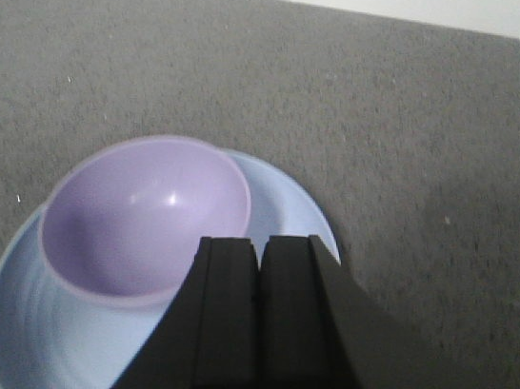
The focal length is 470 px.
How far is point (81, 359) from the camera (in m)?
0.29
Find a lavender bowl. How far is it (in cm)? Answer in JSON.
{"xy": [127, 218], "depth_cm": 34.7}
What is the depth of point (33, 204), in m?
0.39
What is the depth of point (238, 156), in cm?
37.5
